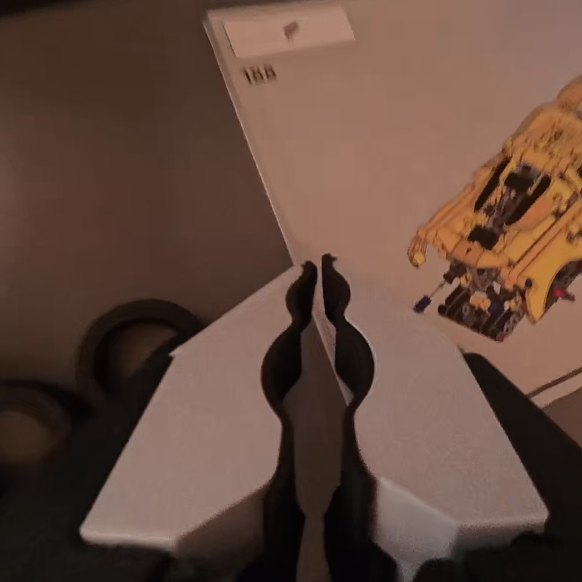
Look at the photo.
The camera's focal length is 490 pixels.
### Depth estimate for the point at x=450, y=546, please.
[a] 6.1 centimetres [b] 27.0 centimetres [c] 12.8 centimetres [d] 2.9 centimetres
a

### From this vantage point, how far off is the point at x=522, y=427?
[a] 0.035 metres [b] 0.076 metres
b

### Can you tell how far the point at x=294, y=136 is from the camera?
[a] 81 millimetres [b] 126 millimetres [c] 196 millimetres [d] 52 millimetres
c

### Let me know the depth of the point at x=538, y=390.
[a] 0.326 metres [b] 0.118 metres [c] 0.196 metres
c

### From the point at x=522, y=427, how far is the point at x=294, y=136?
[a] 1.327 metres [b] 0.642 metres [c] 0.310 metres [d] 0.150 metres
d

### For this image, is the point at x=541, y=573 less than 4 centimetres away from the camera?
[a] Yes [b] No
b

